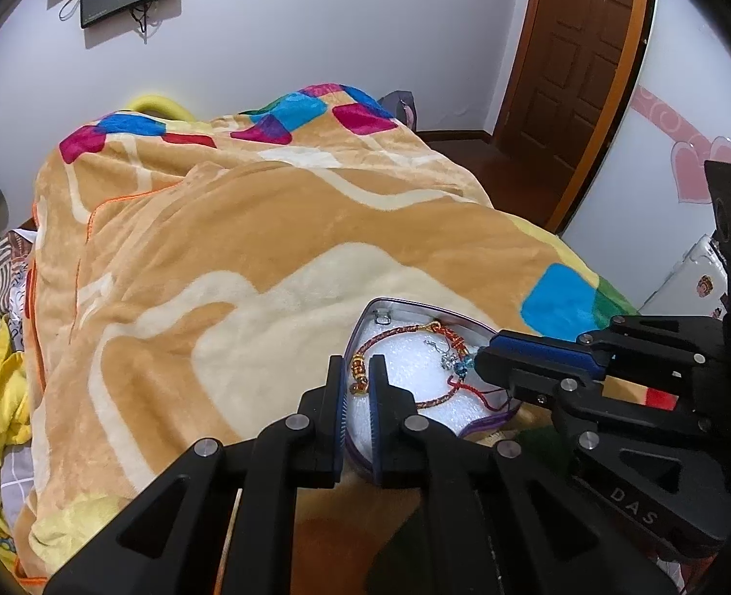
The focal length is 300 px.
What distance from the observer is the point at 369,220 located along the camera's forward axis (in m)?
0.236

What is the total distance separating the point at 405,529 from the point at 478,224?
250mm

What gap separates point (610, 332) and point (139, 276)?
0.998 feet

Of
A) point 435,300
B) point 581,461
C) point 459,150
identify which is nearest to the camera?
point 581,461

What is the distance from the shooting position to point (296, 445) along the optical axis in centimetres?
7.3

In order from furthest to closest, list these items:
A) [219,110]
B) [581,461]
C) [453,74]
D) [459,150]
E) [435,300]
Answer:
[459,150] > [453,74] > [219,110] > [435,300] > [581,461]

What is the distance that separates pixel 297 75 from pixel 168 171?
1064 mm

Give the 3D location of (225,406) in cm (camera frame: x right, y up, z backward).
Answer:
(-7.7, -6.0, -14.4)

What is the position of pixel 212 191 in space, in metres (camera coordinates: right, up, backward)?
(-0.129, 0.089, -0.216)

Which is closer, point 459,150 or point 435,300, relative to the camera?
point 435,300

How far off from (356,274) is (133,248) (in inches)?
7.78

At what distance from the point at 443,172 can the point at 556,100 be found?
1560 mm

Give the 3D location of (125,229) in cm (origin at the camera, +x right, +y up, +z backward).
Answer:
(-28.0, 7.8, -25.9)

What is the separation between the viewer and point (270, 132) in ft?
1.711

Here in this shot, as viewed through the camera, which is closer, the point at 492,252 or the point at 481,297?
the point at 481,297

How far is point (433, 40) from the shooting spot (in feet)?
3.683

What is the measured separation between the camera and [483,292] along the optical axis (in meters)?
0.211

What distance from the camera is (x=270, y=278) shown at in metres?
0.196

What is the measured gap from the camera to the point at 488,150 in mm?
1803

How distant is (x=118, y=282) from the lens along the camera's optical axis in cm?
18.3

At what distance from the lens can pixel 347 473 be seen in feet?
0.428

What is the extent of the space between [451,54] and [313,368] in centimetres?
185.3

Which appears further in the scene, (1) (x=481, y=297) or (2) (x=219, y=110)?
(2) (x=219, y=110)
